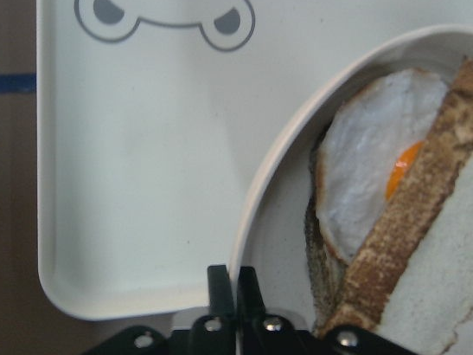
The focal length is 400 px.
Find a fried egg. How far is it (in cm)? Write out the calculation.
Location: (375, 133)
Edge pixels: (322, 234), (410, 69)
Span in pixels = √((410 − 322)² + (234 − 69)²) = 187 px
Physical span ≈ 7.8 cm
Distance from the camera = focal length × physical span / span in pixels = 400 × 7.8 / 187 = 16.7 cm
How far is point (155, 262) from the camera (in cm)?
24.7
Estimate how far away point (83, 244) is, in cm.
23.3
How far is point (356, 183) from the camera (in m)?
0.167
